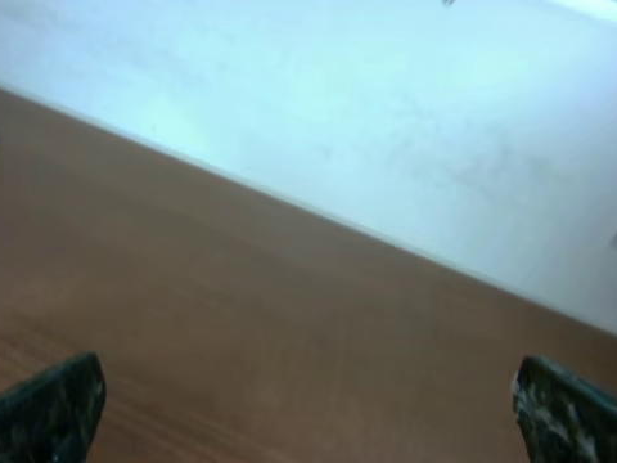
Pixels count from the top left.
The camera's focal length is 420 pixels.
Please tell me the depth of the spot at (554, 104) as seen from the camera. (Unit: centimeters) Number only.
51.8
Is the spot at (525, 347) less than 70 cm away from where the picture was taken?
yes
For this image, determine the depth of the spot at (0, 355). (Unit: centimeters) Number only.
29.4
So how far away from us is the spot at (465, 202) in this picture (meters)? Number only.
0.595
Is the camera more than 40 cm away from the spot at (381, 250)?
yes
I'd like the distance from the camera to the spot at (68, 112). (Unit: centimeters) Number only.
66.6
